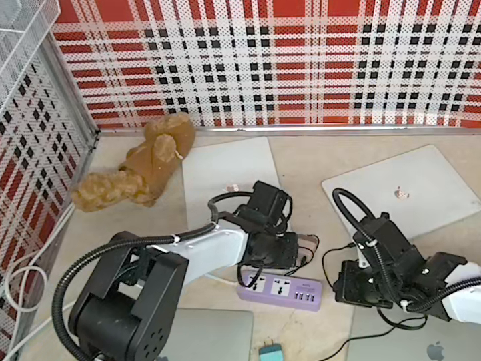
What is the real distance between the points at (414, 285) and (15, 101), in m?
0.845
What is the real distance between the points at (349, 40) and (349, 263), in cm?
54.1
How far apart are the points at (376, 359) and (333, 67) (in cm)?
65.5
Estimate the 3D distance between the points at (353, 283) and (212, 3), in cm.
63.5
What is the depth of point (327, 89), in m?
1.205
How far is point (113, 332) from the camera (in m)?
0.508
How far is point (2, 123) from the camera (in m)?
0.934
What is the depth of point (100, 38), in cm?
106.6
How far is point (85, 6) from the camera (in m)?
1.003
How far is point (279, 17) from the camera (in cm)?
104.4
